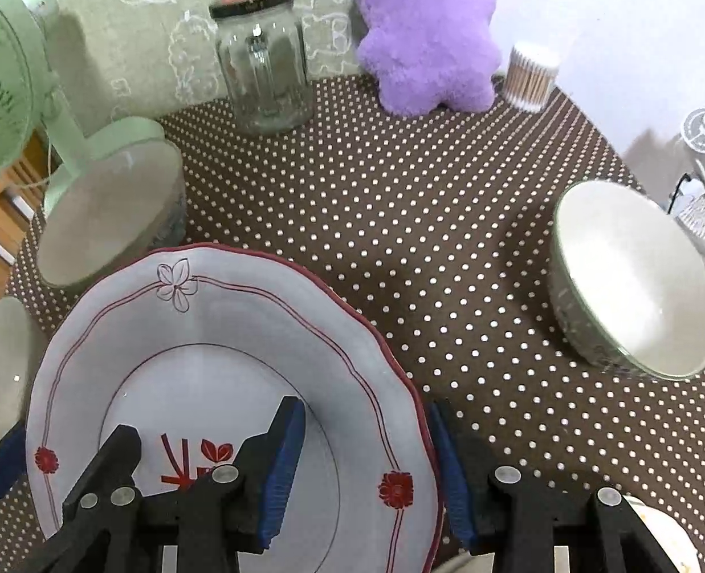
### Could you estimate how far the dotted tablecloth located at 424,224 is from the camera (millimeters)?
about 240 mm

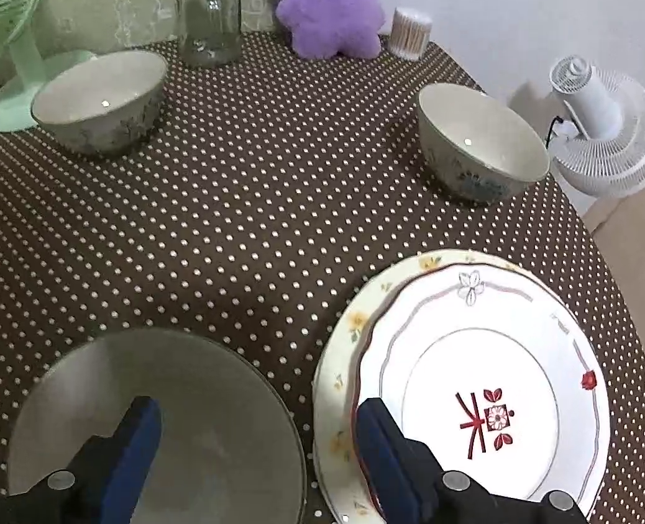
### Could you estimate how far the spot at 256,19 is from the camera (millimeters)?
about 479 mm

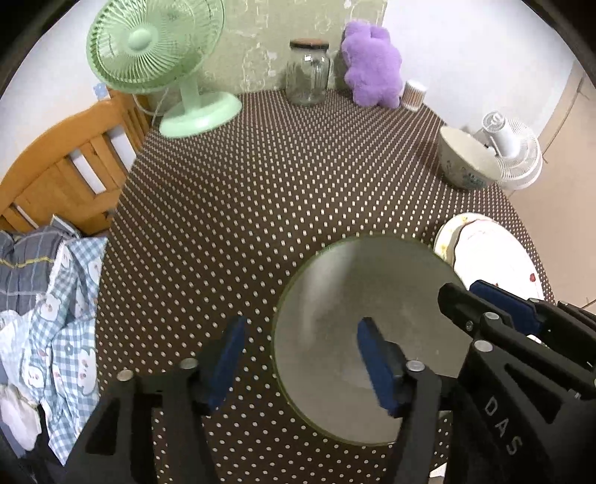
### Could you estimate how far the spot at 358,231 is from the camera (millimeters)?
about 245 mm

